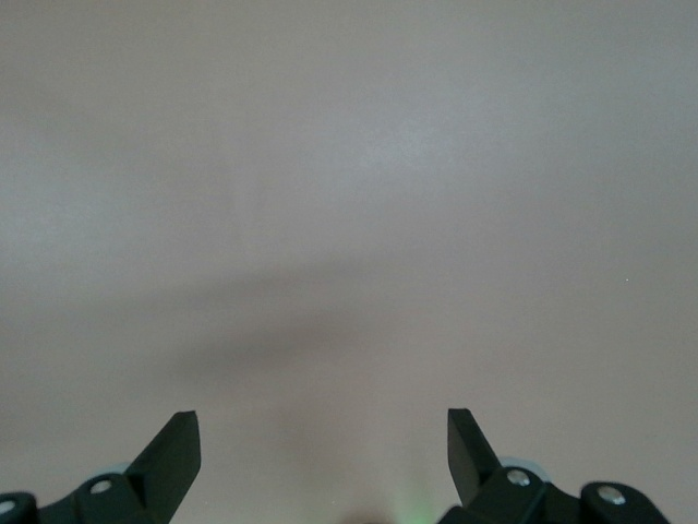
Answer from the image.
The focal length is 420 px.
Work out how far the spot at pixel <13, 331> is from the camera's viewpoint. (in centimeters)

That's 65.6 centimeters.

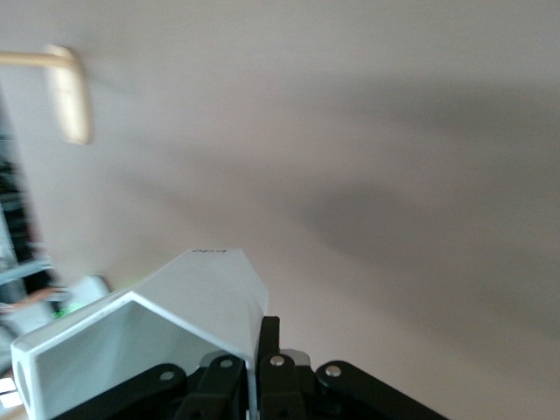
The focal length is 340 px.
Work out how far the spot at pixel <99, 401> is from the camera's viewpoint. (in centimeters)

That's 9.7 centimeters.

